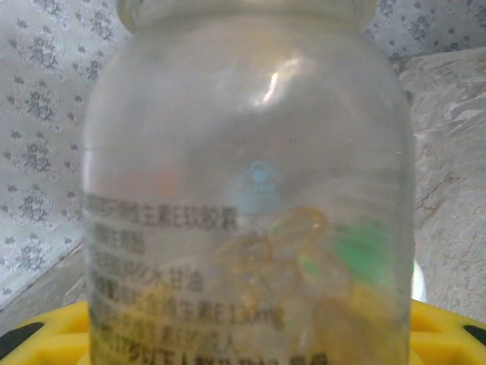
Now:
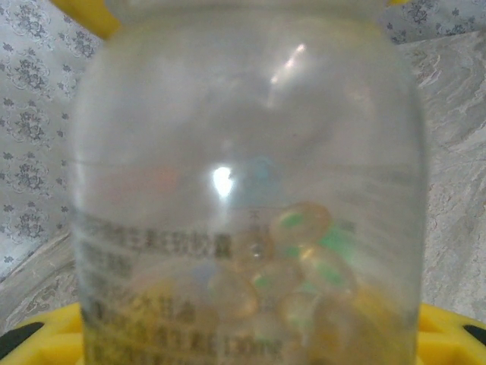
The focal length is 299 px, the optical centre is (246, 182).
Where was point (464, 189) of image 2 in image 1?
out of view
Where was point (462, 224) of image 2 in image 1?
out of view
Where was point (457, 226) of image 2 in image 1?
out of view
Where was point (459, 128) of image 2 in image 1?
out of view
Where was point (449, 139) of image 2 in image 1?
out of view
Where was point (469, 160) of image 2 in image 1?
out of view
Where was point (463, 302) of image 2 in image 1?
out of view
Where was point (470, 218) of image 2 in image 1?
out of view
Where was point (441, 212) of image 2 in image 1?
out of view
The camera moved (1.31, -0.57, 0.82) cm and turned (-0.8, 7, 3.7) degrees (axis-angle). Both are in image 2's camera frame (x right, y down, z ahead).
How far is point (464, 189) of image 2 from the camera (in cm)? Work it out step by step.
In image 1: out of view, so can't triangulate
Depth by eye ~ 28.8 cm
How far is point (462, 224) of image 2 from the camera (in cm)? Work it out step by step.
In image 1: out of view, so can't triangulate
Depth by eye ~ 26.2 cm
